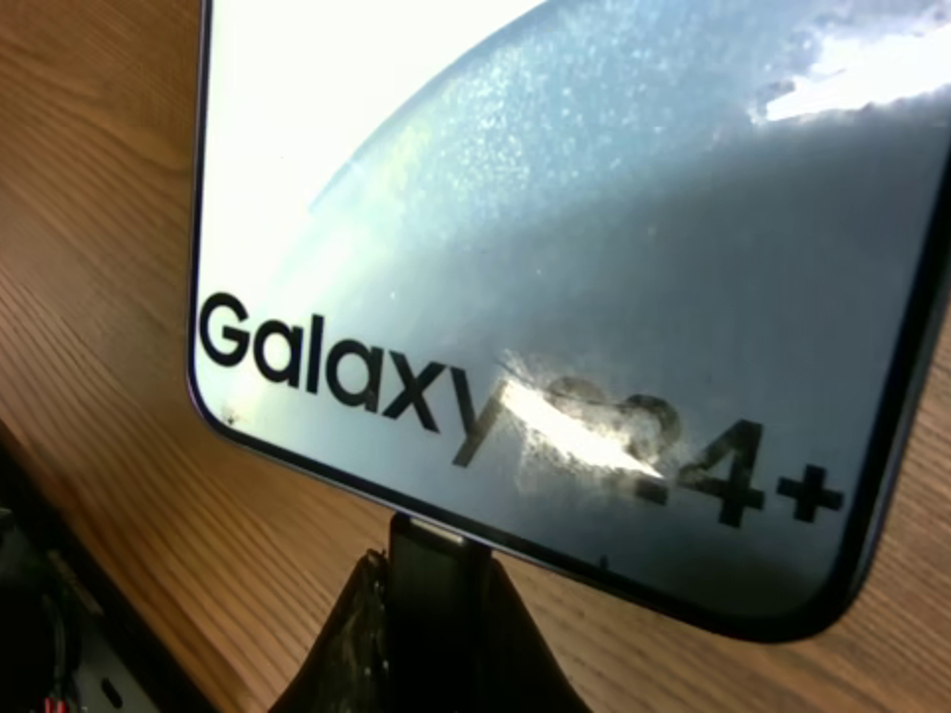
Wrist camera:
Distance from the end of the fingers to the phone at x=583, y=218, please. Use cm. Format: JSON
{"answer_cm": 5.9}

